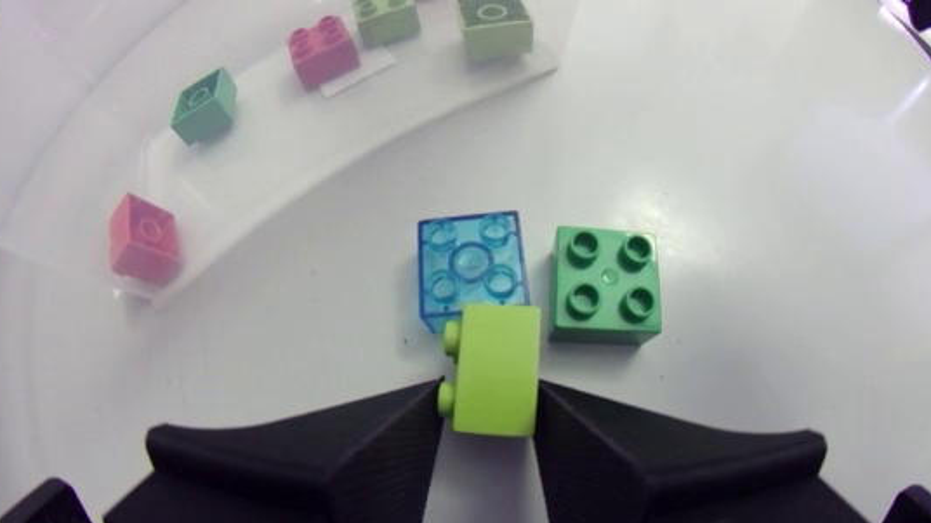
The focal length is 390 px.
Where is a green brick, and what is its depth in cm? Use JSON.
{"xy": [607, 285], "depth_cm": 10.9}
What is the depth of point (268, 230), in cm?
14.5
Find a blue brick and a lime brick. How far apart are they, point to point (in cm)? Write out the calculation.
Blue brick: at (473, 270), depth ≈ 11.4 cm
Lime brick: at (497, 369), depth ≈ 9.9 cm
Difference across the image ≈ 2.7 cm
Depth difference = 11.4 − 9.9 = 1.5 cm
Total distance = √(difference across the image² + depth difference²) = √(2.7² + 1.5²) = 3.1 cm
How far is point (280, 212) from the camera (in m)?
0.147
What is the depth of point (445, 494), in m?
0.109
